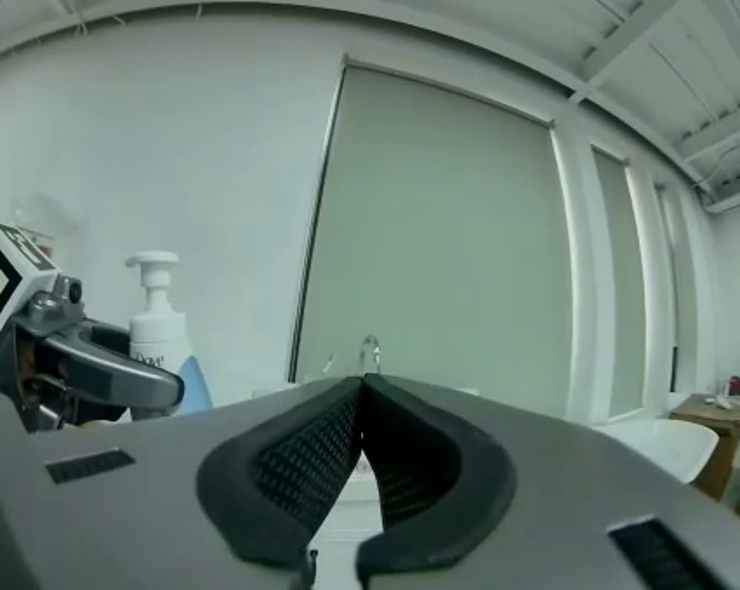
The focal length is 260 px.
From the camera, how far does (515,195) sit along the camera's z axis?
1.32 m

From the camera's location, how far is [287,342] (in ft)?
3.01

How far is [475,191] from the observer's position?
4.164 feet

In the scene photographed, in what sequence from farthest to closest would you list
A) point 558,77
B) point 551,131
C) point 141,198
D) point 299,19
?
point 551,131 > point 558,77 > point 299,19 > point 141,198

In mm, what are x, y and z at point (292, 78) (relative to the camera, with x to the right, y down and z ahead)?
(-375, -1002, 951)

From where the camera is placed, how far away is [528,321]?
128.9 cm

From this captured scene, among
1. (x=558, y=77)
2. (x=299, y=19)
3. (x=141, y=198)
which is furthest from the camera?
(x=558, y=77)

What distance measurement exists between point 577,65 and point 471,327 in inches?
75.60

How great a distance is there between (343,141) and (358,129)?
117 millimetres

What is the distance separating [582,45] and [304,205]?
204.6cm

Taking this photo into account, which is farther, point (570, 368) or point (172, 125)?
point (570, 368)

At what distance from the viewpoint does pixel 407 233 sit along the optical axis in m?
1.18

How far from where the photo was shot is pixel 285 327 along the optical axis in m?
0.92

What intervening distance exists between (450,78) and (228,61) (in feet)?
4.12

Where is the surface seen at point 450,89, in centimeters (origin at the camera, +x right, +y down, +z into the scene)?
(50.9, -124.8, 127.0)

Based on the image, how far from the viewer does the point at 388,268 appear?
45.43 inches

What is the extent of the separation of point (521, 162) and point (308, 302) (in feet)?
4.91

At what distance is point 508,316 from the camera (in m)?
1.26

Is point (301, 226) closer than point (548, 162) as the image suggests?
Yes

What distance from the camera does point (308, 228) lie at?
0.96 m

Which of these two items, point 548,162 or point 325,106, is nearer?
point 325,106

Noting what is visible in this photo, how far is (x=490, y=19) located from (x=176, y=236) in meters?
2.01

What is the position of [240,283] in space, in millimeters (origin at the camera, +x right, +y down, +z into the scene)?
(-463, -30, 892)
